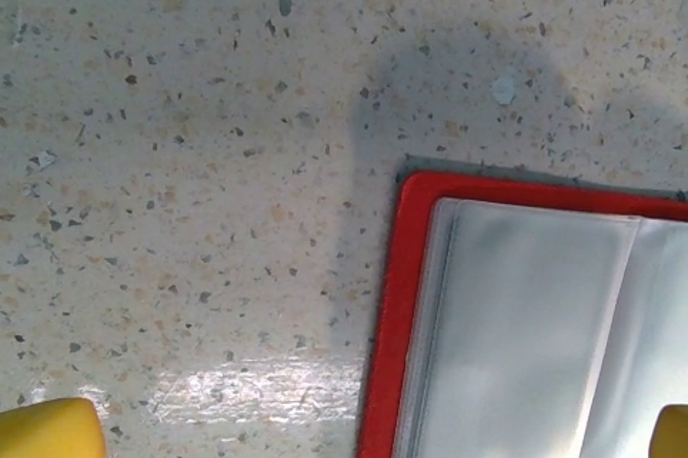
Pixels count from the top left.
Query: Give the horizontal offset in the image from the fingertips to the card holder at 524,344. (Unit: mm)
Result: Maybe 44 mm to the right.
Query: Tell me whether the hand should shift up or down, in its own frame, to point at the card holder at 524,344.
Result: Go down.
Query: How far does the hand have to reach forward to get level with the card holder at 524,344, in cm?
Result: Roughly 6 cm ahead of the tips.
